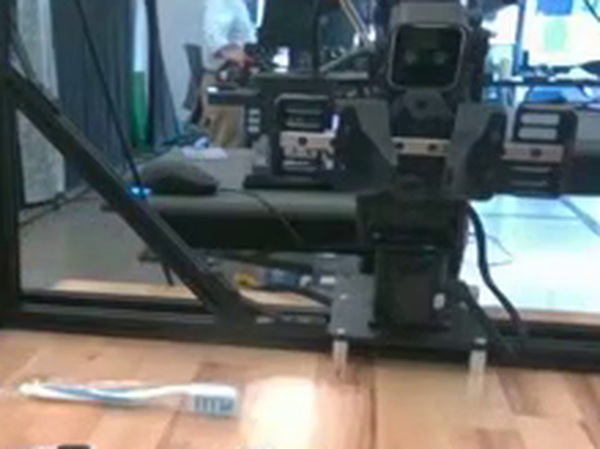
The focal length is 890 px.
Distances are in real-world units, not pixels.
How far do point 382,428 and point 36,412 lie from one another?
0.777 feet

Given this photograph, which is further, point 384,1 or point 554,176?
point 384,1

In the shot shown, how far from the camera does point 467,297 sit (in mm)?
787

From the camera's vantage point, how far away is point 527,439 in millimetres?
613

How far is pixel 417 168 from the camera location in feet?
1.988

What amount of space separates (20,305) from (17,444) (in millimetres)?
265

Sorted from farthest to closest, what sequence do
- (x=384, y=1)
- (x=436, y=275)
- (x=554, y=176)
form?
(x=436, y=275) > (x=384, y=1) > (x=554, y=176)

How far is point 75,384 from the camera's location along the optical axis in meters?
0.652

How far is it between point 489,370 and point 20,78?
0.451 meters

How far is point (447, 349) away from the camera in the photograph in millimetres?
746

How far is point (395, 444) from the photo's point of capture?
1.940 ft

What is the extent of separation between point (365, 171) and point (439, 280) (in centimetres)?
21.3

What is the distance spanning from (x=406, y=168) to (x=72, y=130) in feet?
0.997

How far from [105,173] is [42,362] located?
0.575ft

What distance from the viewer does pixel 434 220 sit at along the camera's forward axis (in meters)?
0.748

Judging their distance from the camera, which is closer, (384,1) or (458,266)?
(384,1)

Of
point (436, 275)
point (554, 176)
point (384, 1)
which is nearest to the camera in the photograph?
point (554, 176)

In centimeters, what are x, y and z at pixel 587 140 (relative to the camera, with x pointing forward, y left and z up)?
(114.5, -32.1, 9.1)

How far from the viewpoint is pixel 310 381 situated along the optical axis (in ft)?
2.274

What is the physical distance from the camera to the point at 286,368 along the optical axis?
717mm

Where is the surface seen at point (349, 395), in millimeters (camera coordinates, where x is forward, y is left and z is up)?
(667, -34, -126)

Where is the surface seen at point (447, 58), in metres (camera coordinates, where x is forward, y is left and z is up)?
(0.614, -0.088, 0.102)
